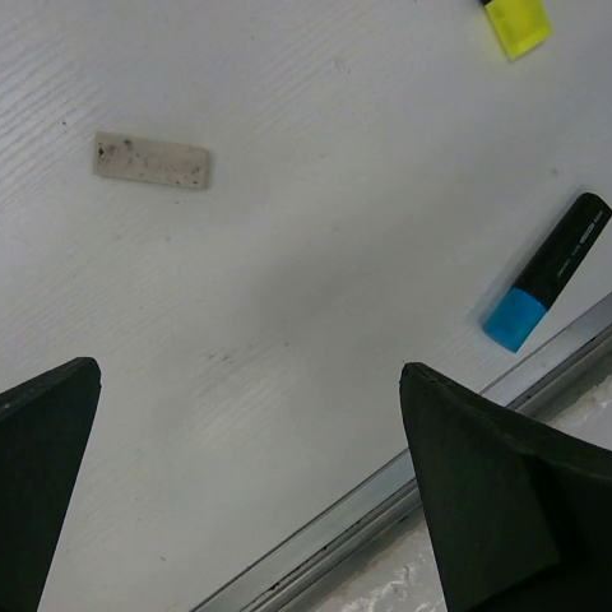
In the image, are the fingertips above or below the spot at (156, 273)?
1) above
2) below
2)
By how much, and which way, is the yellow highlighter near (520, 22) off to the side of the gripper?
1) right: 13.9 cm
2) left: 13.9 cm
1)
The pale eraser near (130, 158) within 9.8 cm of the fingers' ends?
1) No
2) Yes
1)
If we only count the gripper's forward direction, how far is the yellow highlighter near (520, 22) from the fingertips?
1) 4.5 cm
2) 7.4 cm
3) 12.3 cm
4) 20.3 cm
4)
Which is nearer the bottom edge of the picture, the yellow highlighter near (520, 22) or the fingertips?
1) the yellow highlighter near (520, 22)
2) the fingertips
2)
